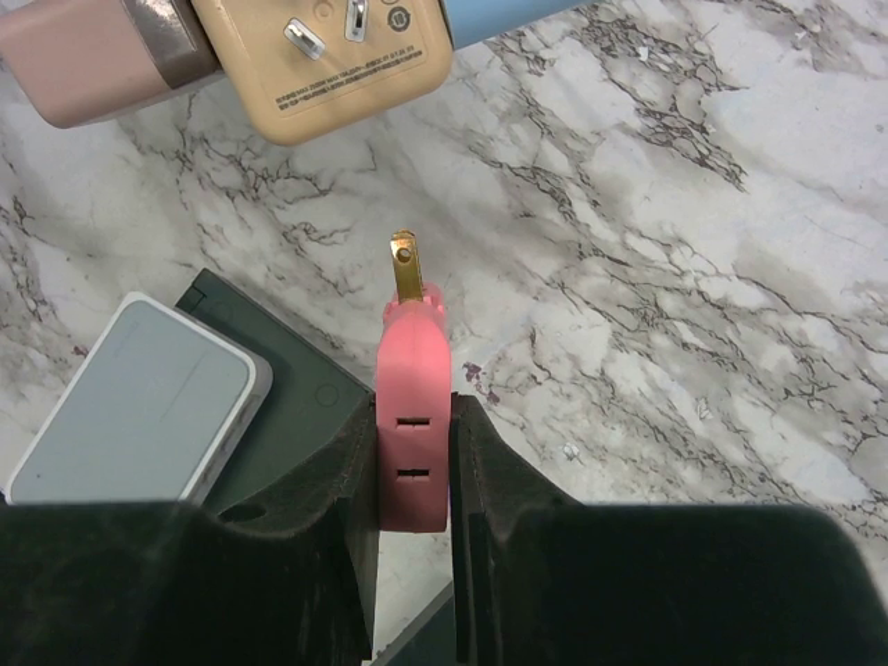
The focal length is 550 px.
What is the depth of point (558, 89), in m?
0.291
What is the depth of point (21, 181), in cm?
29.2
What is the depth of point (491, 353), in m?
0.273
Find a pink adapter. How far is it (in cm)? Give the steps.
Pixel: (414, 380)
Edges: (376, 382), (451, 382)
Apparent span = 451 - 376 = 75 px
Physical span ~ 1.6 cm
Distance = focal length * physical span / apparent span = 550 * 1.6 / 75 = 11.7 cm
